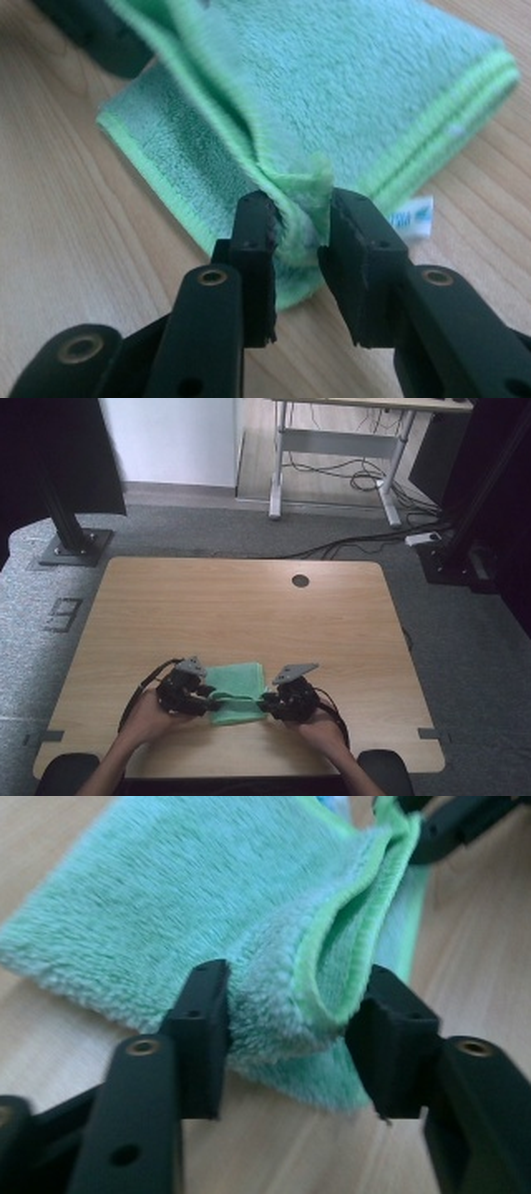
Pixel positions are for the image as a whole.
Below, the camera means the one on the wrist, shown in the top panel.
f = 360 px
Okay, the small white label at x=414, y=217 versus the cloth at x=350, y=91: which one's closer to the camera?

small white label

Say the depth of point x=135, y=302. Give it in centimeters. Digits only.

13.3

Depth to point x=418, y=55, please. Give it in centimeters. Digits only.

13.1

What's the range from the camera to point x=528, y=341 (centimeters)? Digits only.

6.2

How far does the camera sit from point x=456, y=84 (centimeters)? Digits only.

12.2

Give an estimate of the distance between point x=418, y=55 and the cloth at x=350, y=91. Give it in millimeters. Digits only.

27

